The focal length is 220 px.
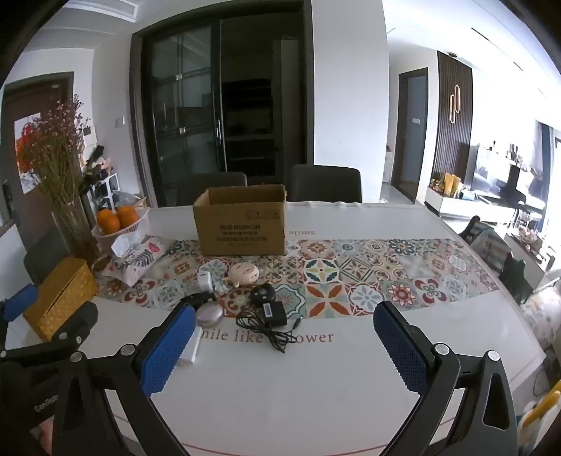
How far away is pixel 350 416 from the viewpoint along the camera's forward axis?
0.234 meters

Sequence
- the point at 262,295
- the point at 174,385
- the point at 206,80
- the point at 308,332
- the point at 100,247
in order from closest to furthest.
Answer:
the point at 174,385 → the point at 308,332 → the point at 262,295 → the point at 100,247 → the point at 206,80

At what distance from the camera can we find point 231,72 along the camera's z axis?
1407 millimetres

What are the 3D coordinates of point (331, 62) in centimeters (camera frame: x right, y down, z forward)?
(35.2, -131.8, 116.3)

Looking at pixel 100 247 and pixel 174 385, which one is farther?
pixel 100 247

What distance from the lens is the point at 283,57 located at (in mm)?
1319

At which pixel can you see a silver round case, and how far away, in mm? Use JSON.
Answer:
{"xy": [209, 315], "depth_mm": 380}

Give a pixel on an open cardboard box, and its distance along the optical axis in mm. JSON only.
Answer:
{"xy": [242, 219], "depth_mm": 520}

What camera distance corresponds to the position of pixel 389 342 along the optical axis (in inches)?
3.43

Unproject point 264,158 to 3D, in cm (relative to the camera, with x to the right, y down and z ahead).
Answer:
(-18.4, -78.2, 191.6)

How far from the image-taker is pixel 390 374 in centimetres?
28.6

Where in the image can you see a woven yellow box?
(63, 295)

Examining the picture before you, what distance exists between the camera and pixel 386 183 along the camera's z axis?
11.921 feet

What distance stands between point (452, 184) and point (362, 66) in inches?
71.97

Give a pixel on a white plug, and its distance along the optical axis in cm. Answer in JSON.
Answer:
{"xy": [205, 279], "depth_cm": 44.1}

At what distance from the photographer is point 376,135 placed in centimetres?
145.6

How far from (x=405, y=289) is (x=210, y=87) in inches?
73.30

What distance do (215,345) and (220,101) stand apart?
5.722 feet

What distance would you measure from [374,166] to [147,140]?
6.649ft

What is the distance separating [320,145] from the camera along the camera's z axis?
5.034 feet
